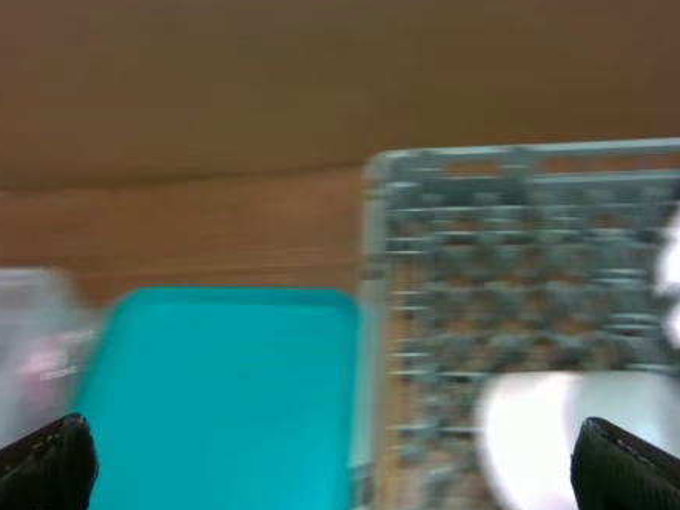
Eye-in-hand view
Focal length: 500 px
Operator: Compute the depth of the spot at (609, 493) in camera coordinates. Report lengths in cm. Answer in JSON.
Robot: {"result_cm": 8.3}
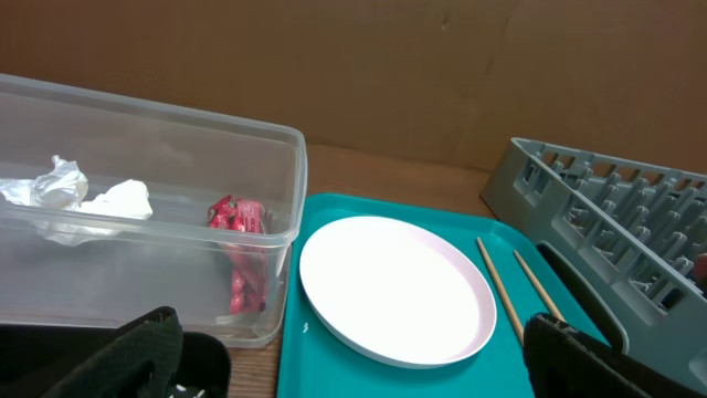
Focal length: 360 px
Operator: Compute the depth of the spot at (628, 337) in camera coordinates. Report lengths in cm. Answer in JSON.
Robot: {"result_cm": 33.0}
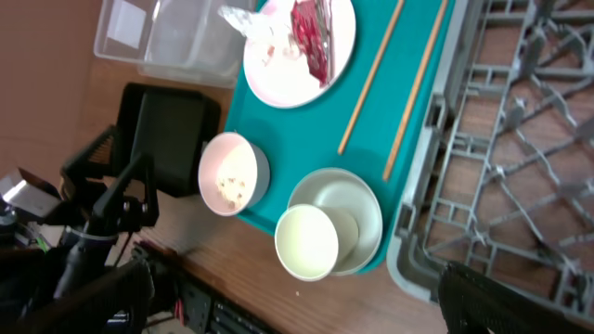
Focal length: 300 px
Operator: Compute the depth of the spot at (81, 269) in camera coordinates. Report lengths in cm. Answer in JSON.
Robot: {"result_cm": 34.2}
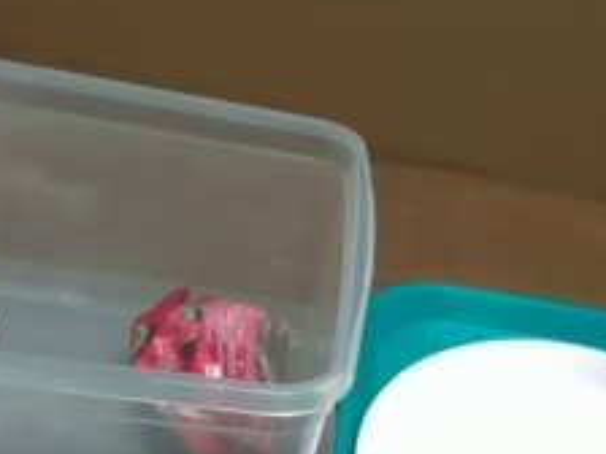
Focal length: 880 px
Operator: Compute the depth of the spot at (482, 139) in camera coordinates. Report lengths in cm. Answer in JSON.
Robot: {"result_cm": 60.8}
